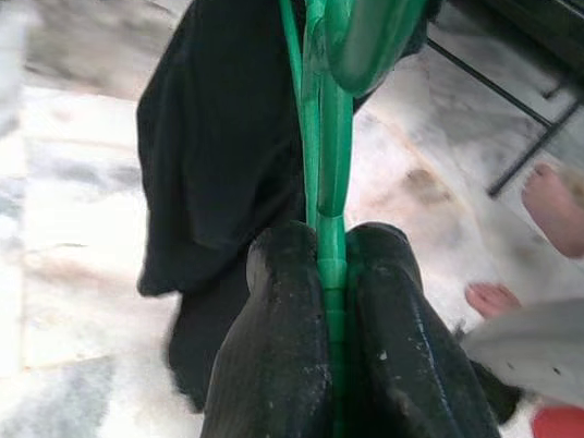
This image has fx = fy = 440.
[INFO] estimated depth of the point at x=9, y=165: 0.786 m
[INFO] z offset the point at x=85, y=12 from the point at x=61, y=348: 0.290 m
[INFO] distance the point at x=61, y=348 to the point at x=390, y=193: 0.689 m
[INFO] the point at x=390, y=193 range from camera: 0.947 m
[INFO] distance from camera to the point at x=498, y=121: 1.109 m
